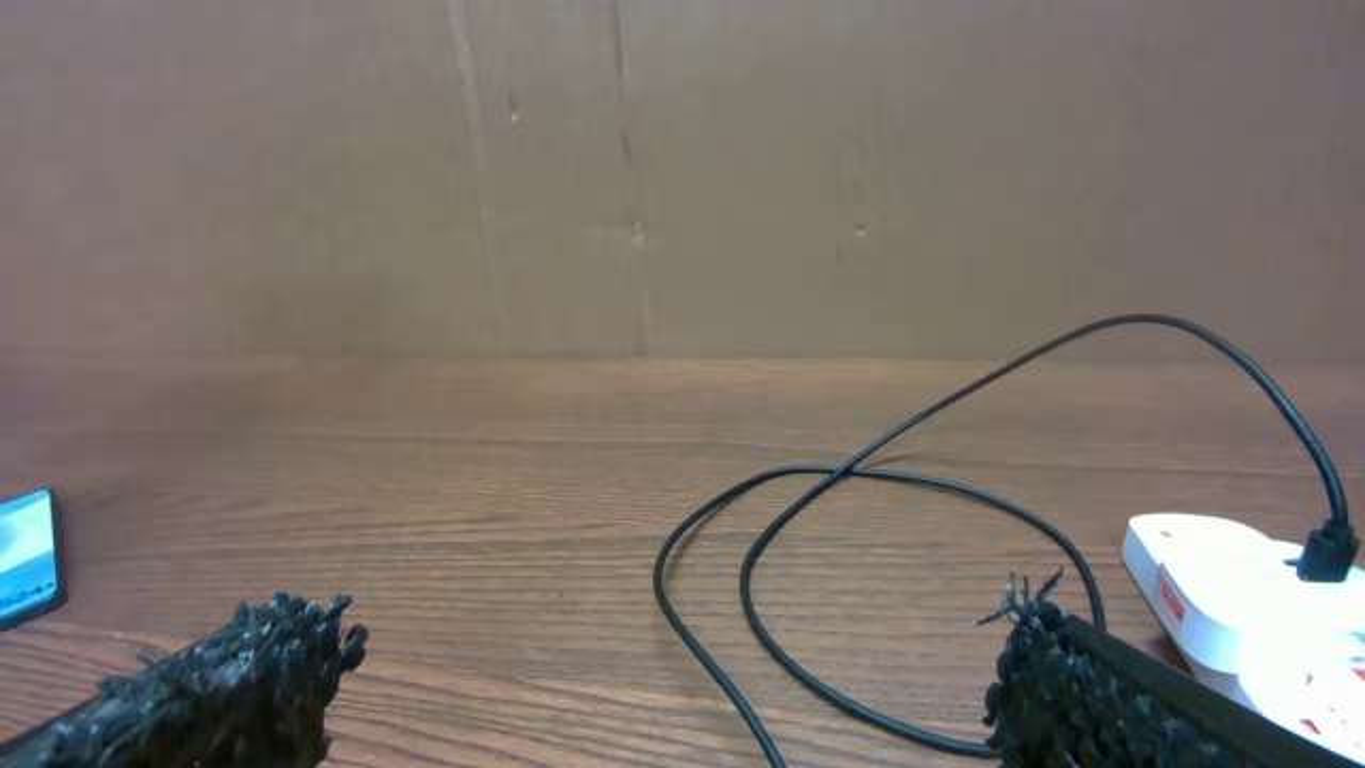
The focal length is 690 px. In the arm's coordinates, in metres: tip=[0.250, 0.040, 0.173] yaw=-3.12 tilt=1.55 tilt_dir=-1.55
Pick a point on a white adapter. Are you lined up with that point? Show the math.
White adapter: at (1267, 628)
Spot straight below the gripper: below the picture
Error right in the picture ≈ 0.213 m
Error up in the picture ≈ 0.122 m
Picture right, in the arm's axes = (cos(yaw), sin(yaw)) = (cos(-3.12), sin(-3.12)) = (-1.000, -0.022)
Picture up, in the arm's axes = (-sin(yaw), cos(yaw)) = (0.022, -1.000)
Move = error right × picture right + error up × picture up = 0.213 × (-1.000, -0.022) + 0.122 × (0.022, -1.000) = (-0.210, -0.127) m
Target = tip + move = (0.250, 0.040) + (-0.210, -0.127) = (0.040, -0.087) m
Distance to move = √((-0.210)² + (-0.127)²) = 0.245 m
Lined up (within 0.02 m)? 0.245 ≥ 0.02, so no
